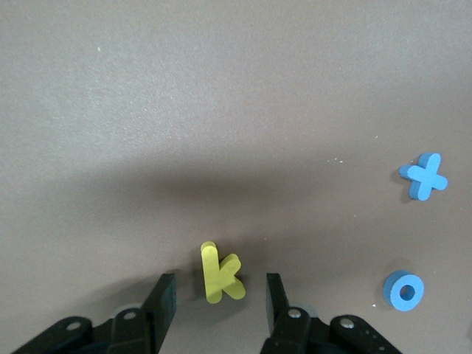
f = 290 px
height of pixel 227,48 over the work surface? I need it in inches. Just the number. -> 0.0
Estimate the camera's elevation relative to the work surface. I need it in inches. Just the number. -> 6.0
